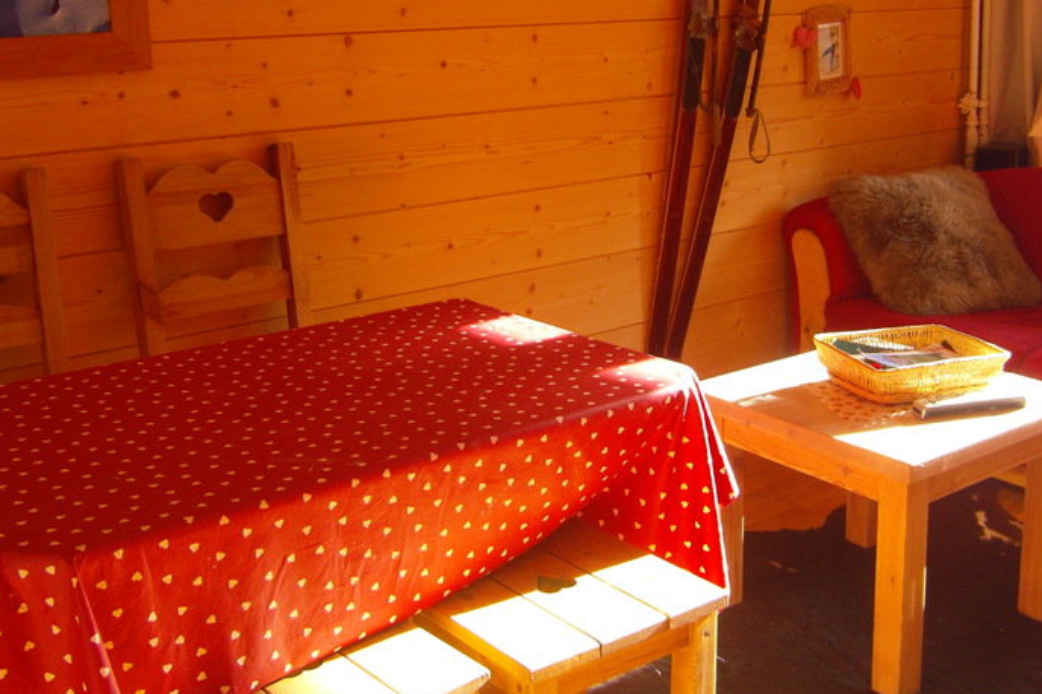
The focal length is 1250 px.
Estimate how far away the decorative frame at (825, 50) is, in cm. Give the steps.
Opposite edges: (822, 6), (826, 93)
Actual span: about 25.8 cm
Apparent span = sqrt((826 - 822)^2 + (93 - 6)^2) = 87 px
Distance from the camera = focal length * actual span / apparent span = 1250 * 25.8 / 87 = 370.7 cm
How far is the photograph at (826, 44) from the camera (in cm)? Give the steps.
Opposite edges: (823, 6), (827, 93)
Actual span: about 25.8 cm
Apparent span = sqrt((827 - 823)^2 + (93 - 6)^2) = 87 px
Distance from the camera = focal length * actual span / apparent span = 1250 * 25.8 / 87 = 370.7 cm
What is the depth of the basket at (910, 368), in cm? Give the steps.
Opposite edges: (825, 370), (1009, 355)
Actual span: about 39.0 cm
Apparent span = sqrt((1009 - 825)^2 + (370 - 355)^2) = 185 px
Distance from the camera = focal length * actual span / apparent span = 1250 * 39.0 / 185 = 263.5 cm
